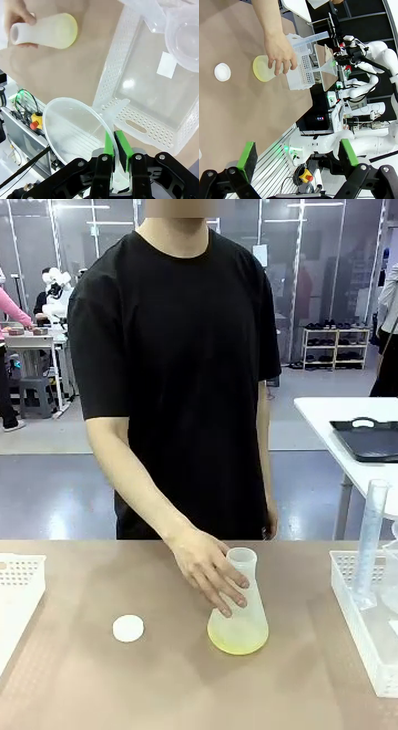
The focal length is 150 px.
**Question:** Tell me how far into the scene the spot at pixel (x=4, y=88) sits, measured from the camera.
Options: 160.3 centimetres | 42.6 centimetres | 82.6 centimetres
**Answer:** 82.6 centimetres

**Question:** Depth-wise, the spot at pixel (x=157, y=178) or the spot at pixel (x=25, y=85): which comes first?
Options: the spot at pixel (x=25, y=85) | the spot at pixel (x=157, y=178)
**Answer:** the spot at pixel (x=157, y=178)

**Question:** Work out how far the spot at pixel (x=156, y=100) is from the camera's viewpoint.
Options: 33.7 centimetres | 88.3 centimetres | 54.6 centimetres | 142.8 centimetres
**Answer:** 33.7 centimetres

